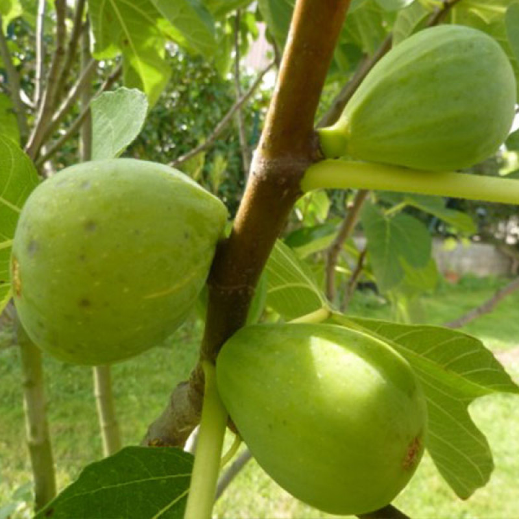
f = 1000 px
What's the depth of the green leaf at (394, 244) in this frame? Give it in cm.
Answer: approximately 100 cm
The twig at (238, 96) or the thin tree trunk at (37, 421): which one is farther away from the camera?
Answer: the twig
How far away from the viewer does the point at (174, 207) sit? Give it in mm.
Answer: approximately 492 mm
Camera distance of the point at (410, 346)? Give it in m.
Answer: approximately 0.58 m
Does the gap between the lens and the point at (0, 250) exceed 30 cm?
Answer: yes
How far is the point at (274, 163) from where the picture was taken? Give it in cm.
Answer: approximately 49 cm
